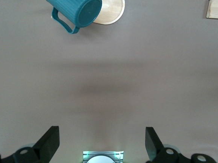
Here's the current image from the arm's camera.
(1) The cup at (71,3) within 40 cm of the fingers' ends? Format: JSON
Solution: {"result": true}
